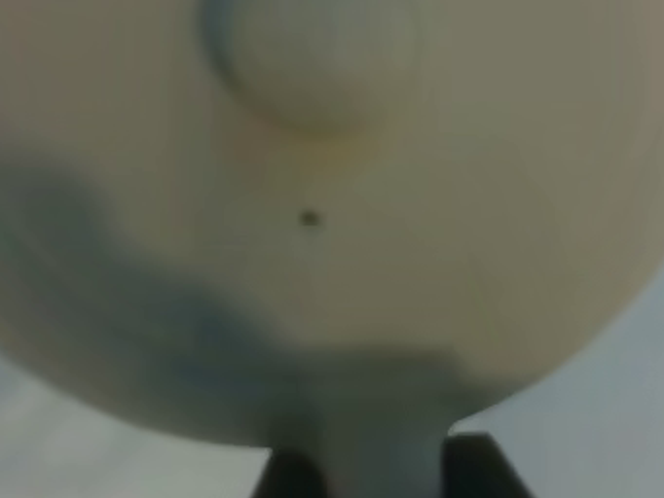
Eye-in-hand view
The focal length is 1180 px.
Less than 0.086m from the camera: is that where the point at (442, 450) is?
no
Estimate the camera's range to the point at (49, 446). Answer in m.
0.229
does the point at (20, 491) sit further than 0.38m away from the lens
no
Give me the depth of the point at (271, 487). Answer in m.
0.106
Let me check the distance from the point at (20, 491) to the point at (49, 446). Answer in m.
0.010
